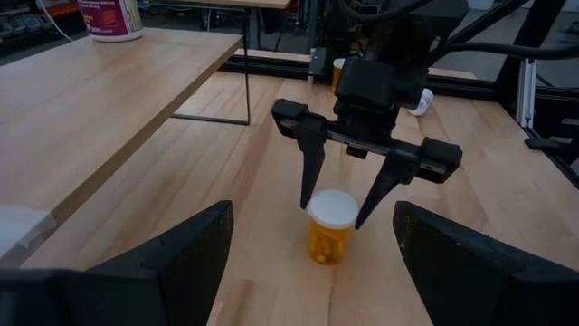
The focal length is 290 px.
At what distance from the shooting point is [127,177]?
0.39 m

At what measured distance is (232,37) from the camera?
41.1 centimetres

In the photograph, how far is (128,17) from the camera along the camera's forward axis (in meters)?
0.36

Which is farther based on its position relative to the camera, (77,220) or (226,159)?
(226,159)

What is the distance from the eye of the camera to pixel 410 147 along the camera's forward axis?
0.888 feet

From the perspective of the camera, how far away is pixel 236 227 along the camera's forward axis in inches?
13.03

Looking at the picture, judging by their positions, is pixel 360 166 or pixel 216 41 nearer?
pixel 216 41

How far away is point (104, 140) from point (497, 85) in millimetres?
748

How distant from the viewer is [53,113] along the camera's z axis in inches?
8.75

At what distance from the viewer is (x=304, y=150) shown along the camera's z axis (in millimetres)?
290

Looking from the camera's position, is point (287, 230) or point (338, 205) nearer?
point (338, 205)

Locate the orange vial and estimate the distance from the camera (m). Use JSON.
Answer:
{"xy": [329, 228], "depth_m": 0.263}

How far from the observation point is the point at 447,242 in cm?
7.7

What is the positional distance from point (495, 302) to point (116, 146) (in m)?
0.21

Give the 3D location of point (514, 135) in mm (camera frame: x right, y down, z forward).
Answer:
(410, -57, 533)

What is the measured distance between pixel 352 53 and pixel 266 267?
1.744 ft

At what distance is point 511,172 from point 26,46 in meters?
4.49

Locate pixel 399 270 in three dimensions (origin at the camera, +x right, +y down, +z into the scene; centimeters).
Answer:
(11.1, 10.7, 29.9)
